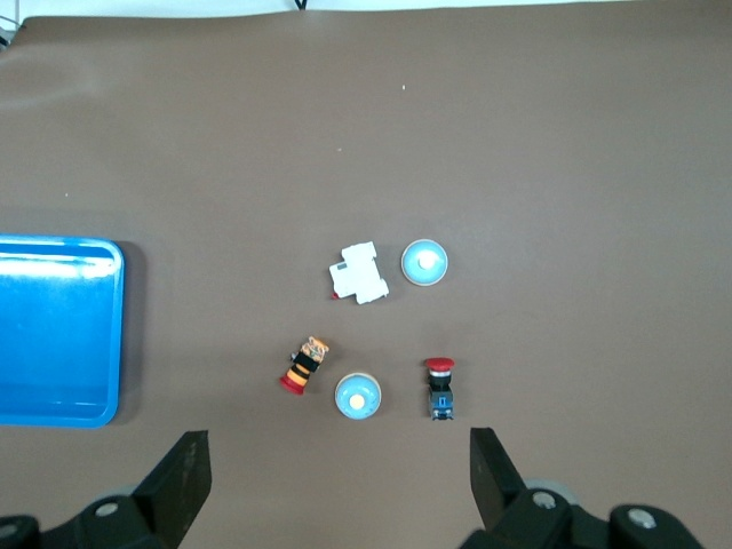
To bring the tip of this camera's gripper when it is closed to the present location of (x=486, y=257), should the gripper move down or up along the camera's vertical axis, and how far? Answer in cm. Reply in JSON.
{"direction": "up", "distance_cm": 8.6}

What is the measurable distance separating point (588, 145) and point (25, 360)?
866 mm

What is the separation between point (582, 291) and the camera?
619 mm

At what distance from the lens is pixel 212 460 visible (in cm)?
63.0

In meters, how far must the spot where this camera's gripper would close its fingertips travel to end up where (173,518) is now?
0.061

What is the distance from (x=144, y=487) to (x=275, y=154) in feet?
1.878

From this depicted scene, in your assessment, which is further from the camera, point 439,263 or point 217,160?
point 217,160

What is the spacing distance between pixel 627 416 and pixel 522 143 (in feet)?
1.350

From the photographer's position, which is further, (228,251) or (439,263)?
(228,251)

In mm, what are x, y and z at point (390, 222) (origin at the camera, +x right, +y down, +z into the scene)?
(31, -76, 629)

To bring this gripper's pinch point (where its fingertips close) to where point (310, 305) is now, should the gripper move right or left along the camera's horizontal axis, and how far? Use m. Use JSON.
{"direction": "left", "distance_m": 0.072}

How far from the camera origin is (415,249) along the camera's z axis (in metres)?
0.599

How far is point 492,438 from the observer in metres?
0.138

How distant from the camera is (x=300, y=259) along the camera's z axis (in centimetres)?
63.1

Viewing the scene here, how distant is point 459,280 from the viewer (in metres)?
0.624

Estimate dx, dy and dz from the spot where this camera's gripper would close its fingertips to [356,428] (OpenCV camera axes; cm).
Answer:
(-0.7, 15.6, 46.2)

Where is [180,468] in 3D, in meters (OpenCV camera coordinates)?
(-0.054, 0.055, 0.125)

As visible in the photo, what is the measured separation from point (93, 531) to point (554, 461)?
64.5cm

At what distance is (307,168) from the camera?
2.076 ft

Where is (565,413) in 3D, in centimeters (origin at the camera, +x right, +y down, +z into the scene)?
(27.6, 19.3, 61.7)

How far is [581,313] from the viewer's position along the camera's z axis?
0.618 meters

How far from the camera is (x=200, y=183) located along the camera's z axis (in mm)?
636

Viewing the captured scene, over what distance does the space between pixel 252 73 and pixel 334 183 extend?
0.659 feet

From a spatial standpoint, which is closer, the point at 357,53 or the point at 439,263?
the point at 439,263

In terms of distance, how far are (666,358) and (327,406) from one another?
0.480 metres
